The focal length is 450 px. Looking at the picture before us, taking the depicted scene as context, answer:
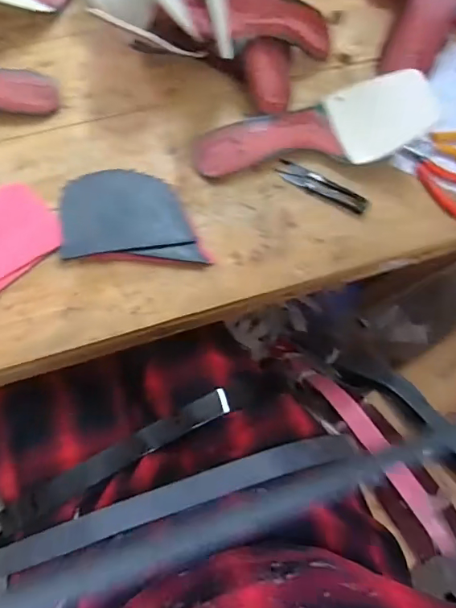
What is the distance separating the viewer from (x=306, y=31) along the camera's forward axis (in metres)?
0.501

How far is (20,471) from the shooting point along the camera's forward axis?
1.502 ft

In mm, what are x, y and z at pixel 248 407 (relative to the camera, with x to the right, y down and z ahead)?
(21, 115, 523)

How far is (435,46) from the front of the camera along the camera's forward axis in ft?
1.687

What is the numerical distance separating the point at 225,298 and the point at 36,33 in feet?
1.247

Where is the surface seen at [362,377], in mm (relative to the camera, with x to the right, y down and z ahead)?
(196, 106, 700)

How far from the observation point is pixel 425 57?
0.516 metres

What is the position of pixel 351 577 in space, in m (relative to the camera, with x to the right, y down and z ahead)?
(0.065, 0.146, 0.260)

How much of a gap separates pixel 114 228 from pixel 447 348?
1.725 feet

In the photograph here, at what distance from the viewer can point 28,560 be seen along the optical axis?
1.460 feet

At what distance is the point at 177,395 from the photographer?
53.1cm

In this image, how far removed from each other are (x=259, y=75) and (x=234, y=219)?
0.162 metres

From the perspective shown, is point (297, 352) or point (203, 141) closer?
point (203, 141)

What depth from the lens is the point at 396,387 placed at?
65.5 cm

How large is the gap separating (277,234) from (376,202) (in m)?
0.119

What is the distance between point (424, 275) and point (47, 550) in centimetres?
79.1

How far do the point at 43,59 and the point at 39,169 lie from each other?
0.144m

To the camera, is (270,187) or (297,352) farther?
(297,352)

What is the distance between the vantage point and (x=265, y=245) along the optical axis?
473 millimetres

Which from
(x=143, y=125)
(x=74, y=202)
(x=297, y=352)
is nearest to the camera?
(x=74, y=202)

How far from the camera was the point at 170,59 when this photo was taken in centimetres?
50.5

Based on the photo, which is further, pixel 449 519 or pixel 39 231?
pixel 449 519

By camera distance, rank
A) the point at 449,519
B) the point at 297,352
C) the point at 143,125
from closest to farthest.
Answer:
1. the point at 143,125
2. the point at 449,519
3. the point at 297,352
